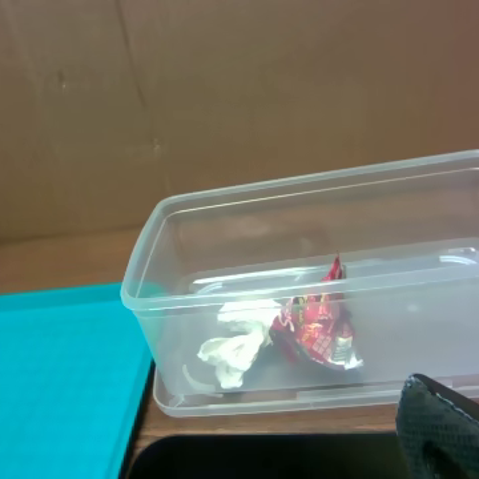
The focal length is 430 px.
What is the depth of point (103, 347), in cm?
41.0
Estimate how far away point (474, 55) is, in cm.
49.8
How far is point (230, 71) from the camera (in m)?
0.540
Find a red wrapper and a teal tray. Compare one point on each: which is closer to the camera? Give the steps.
Red wrapper: pixel (313, 327), depth ≈ 27.9 cm
Teal tray: pixel (52, 345), depth ≈ 43.1 cm
Depths: 27.9 < 43.1
Closer to the camera: red wrapper
